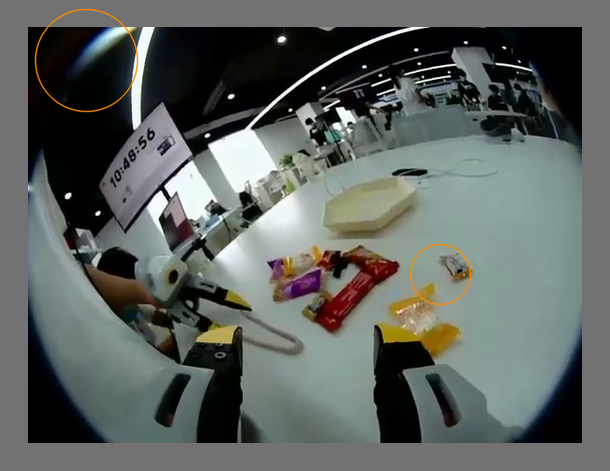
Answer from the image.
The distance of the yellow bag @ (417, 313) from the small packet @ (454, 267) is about 79 millimetres.
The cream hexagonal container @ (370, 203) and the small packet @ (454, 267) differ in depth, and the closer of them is the small packet.
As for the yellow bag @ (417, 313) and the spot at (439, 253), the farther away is the spot at (439, 253).
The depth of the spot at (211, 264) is 647 millimetres.
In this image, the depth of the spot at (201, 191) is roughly 3941 millimetres.
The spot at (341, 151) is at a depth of 3707 millimetres.
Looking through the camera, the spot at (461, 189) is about 265 millimetres away.
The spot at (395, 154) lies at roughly 718 millimetres from the camera.
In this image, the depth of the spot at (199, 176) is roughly 3891 millimetres.
